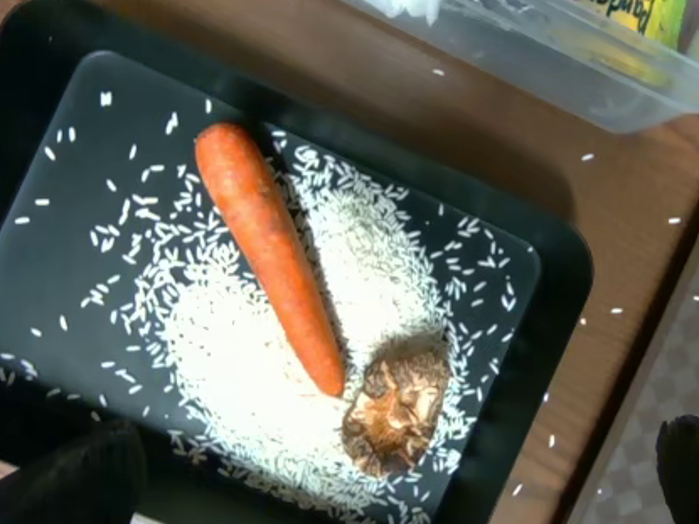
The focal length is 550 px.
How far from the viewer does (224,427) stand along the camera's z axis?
0.900ft

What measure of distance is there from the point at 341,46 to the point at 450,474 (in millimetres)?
222

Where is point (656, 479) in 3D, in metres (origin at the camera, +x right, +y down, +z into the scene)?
(0.161, 0.114, 0.272)

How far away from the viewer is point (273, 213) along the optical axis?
248mm

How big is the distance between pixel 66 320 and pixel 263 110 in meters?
0.14

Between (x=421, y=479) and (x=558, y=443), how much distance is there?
7.3cm

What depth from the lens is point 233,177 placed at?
244 mm

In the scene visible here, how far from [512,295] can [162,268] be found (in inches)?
6.79

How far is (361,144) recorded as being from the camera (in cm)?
25.4

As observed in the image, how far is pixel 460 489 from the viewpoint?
0.27 meters

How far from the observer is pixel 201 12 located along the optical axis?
0.898 ft

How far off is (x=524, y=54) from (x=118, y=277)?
217mm

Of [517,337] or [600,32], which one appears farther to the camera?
[517,337]

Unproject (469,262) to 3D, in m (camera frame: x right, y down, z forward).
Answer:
(0.061, 0.000, 0.272)

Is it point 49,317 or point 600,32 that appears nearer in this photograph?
point 600,32

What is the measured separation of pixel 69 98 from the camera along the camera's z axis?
0.27 metres

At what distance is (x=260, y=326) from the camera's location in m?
0.27

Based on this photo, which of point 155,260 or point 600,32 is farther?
point 155,260

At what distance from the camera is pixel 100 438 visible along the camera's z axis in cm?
8.8

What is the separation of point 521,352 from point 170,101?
21.0 centimetres

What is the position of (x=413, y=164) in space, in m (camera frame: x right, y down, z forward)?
(0.030, -0.046, 0.253)
